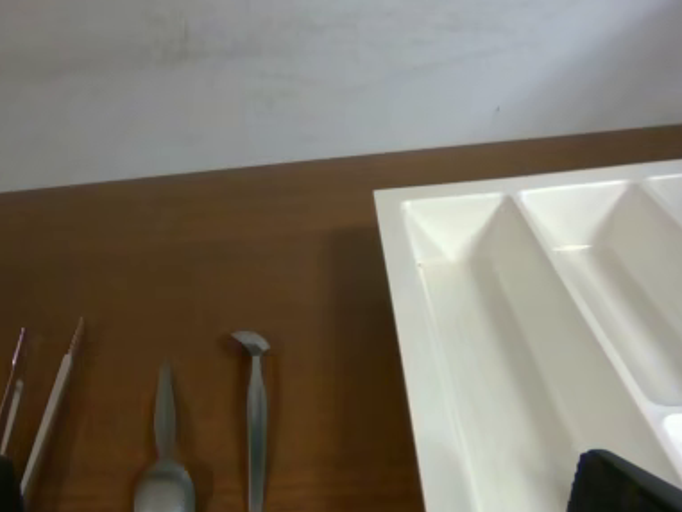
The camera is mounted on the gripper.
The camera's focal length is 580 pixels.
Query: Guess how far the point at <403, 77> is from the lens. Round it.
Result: approx. 58cm
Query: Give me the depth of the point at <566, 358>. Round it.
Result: approx. 32cm
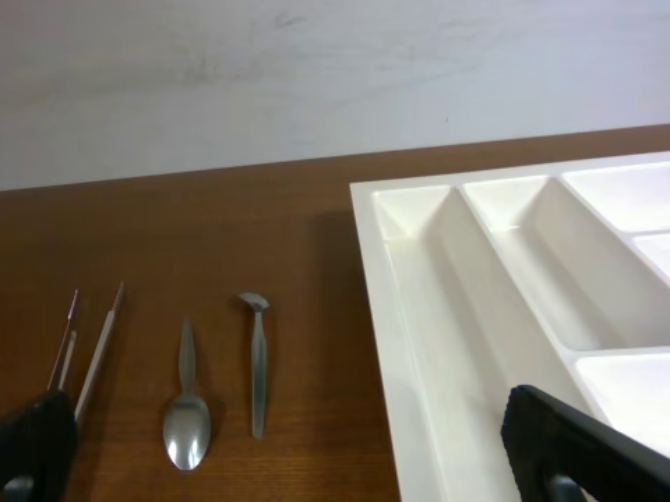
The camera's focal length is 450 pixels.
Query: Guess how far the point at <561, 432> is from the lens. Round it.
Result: approx. 8cm
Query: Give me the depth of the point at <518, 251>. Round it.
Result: approx. 41cm
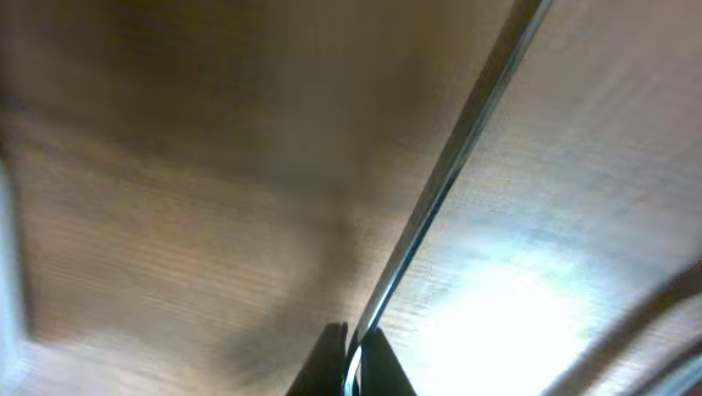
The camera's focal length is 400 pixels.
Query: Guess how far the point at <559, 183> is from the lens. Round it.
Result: approx. 10cm
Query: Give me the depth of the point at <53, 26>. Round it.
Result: approx. 10cm
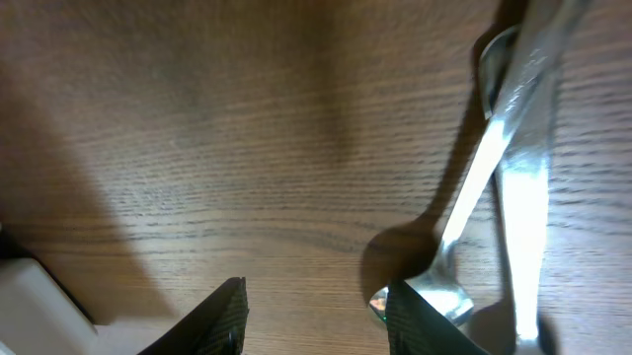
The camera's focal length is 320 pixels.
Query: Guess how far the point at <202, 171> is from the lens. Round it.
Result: approx. 14cm
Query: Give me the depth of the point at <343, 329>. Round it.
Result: approx. 17cm
